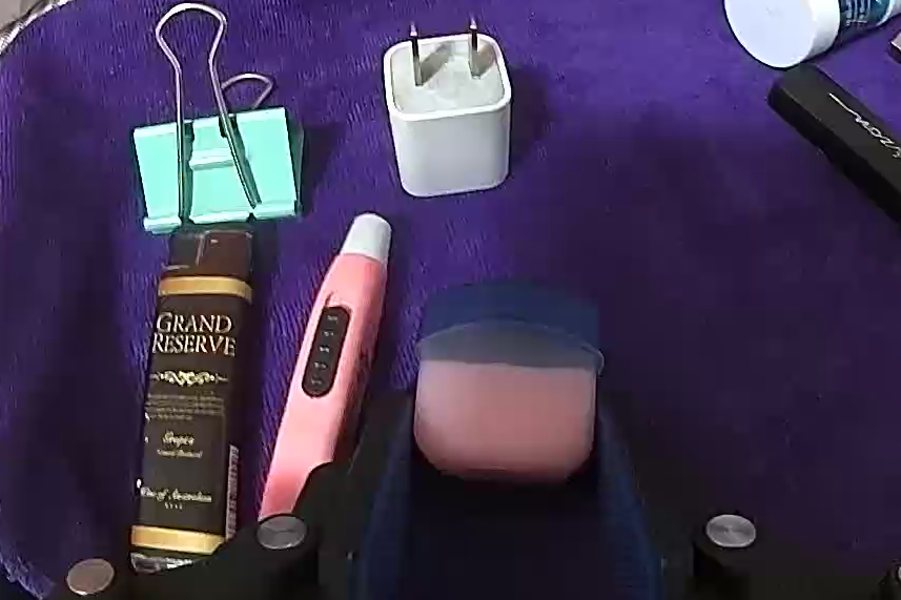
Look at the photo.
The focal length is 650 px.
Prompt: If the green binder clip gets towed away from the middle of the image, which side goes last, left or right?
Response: right

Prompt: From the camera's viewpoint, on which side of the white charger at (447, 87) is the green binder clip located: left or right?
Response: left

